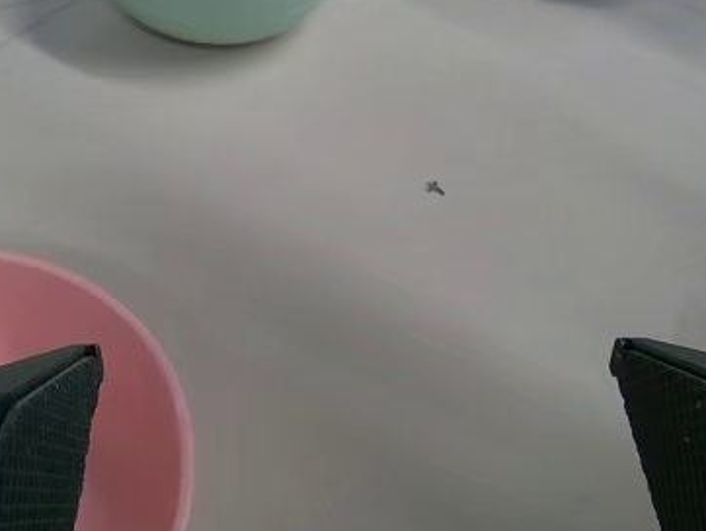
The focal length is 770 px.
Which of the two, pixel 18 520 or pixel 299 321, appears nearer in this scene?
pixel 18 520

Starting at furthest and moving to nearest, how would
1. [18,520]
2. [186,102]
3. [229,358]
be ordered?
[186,102]
[229,358]
[18,520]

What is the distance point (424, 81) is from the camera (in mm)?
384

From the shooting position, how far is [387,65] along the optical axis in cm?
38.7

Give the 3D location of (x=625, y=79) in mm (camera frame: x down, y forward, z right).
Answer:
(-95, 413, 139)

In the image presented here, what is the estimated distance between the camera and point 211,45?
0.377 metres

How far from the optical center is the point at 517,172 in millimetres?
350

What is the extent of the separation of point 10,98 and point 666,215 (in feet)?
0.963

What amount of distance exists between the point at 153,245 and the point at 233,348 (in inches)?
2.22

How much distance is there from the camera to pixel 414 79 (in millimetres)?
384

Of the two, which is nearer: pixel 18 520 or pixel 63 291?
pixel 18 520

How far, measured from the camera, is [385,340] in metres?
0.279

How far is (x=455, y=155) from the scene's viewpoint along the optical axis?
35.2 centimetres

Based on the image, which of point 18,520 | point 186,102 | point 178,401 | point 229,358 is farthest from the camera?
point 186,102

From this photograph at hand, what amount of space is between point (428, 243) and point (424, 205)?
21 mm

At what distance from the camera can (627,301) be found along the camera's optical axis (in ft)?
1.022

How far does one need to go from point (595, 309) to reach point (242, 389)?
14.1 centimetres

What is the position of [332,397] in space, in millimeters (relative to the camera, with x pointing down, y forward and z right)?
(44, 259, -7)

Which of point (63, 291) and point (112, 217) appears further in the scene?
point (112, 217)

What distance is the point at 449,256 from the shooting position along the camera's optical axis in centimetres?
31.1

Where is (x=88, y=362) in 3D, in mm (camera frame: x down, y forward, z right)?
(12, 94, -33)

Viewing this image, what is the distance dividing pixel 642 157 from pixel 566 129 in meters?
0.037
